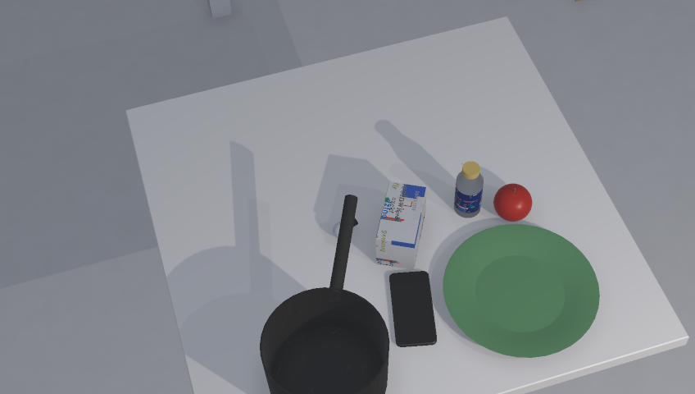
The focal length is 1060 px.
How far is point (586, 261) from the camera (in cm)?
180.8
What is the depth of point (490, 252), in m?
1.838
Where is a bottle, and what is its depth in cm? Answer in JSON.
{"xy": [469, 190], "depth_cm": 182.8}
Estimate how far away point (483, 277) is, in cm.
181.3
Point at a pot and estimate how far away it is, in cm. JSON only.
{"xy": [327, 335], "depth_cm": 175.7}
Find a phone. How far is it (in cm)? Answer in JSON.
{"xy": [412, 309], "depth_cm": 177.6}
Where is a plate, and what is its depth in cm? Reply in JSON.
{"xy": [521, 290], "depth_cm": 179.5}
